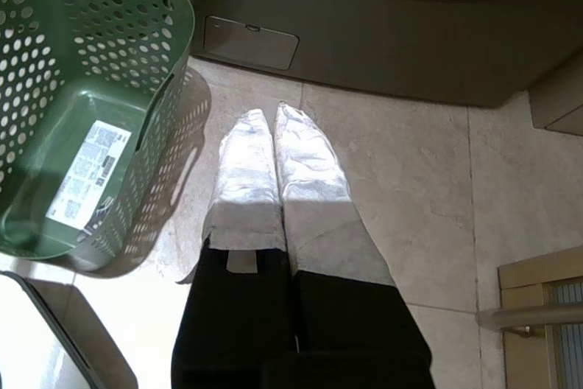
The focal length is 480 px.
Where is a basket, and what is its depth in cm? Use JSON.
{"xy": [12, 146], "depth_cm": 78.1}
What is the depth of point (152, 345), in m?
0.737
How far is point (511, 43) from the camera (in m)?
0.734
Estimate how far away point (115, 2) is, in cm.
70.9
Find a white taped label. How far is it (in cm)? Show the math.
Position in the image: (80, 191)
Edges: (64, 223), (113, 126)
Size in pixels = √((113 - 64)² + (223 - 126)²) = 109 px
Real size ≈ 19.1 cm
Distance from the camera = focal length × real size / size in pixels = 480 × 19.1 / 109 = 84.1 cm
